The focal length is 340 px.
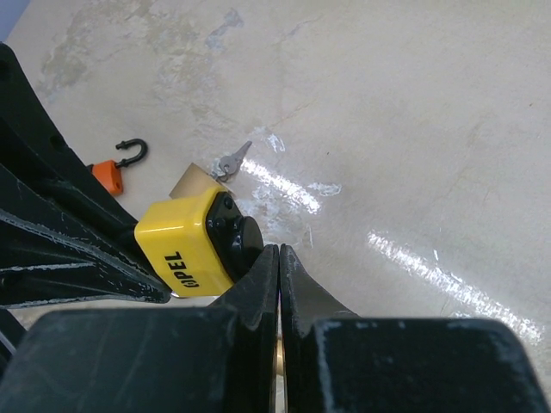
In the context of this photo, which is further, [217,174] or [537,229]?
[217,174]

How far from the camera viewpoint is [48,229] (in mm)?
130

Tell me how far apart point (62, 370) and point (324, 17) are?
41.9 centimetres

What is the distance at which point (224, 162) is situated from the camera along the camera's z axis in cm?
35.9

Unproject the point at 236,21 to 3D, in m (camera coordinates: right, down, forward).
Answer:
(-0.055, -0.229, 0.405)

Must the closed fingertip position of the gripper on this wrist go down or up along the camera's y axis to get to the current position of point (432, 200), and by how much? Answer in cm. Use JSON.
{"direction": "up", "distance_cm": 2.8}

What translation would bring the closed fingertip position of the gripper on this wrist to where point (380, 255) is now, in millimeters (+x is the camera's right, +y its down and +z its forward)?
(91, 23, 162)

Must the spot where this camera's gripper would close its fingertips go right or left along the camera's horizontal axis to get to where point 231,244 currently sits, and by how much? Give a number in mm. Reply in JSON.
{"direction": "left", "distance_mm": 18}

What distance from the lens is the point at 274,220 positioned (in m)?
0.346

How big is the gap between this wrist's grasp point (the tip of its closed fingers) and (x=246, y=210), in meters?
0.210

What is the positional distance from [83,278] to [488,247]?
0.985ft

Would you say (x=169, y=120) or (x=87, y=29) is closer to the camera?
(x=169, y=120)

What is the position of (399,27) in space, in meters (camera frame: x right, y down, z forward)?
(0.121, -0.192, 0.348)

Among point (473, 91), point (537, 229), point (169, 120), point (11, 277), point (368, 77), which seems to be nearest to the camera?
point (11, 277)

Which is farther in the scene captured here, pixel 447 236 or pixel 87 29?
pixel 87 29

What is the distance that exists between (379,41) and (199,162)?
0.761 ft

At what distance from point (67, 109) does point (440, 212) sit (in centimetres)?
48.0

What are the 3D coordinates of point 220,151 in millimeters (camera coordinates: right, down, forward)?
(-69, -67, 378)

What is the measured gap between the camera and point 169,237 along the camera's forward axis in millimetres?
127

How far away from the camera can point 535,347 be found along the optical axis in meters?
0.266

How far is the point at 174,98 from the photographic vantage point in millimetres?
409

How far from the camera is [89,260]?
0.143 meters

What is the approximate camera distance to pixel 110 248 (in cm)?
14.2

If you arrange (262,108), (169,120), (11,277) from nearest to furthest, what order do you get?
1. (11,277)
2. (262,108)
3. (169,120)

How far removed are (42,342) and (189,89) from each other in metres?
0.415

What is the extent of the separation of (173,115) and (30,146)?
286mm

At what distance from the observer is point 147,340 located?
0.105 feet
